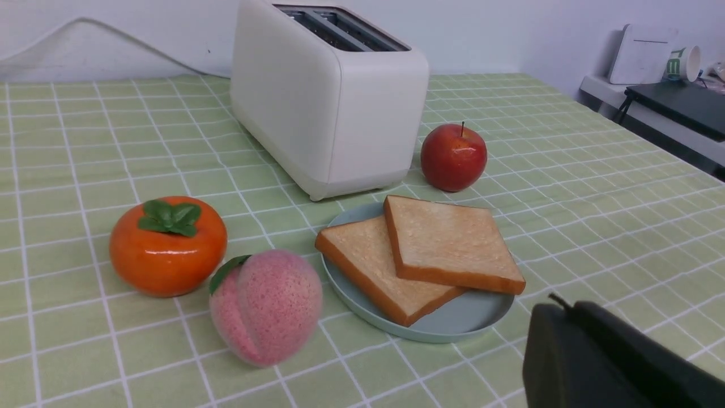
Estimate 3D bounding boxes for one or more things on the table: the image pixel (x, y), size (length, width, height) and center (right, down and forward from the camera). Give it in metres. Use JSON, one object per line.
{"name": "pink peach", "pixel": [268, 307], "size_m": [0.071, 0.055, 0.073], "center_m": [-0.066, 0.081, 0.357]}

